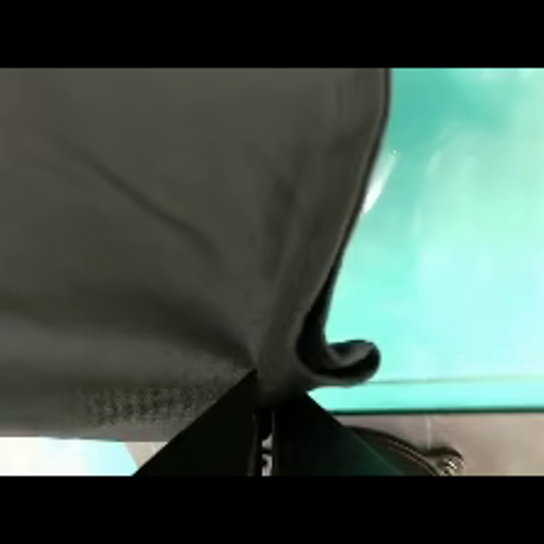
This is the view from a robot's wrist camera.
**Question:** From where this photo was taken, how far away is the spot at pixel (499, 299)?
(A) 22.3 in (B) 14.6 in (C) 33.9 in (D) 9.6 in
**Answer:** (D)

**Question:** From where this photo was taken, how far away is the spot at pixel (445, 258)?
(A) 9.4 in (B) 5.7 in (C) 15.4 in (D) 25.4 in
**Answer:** (A)

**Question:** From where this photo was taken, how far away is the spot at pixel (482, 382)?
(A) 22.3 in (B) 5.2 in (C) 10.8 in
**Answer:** (C)

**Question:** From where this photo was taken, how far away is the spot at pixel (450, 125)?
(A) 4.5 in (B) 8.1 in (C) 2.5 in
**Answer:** (B)

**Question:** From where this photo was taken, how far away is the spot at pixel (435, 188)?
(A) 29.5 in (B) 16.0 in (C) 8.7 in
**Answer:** (C)

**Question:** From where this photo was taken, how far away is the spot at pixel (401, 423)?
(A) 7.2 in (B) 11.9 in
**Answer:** (B)

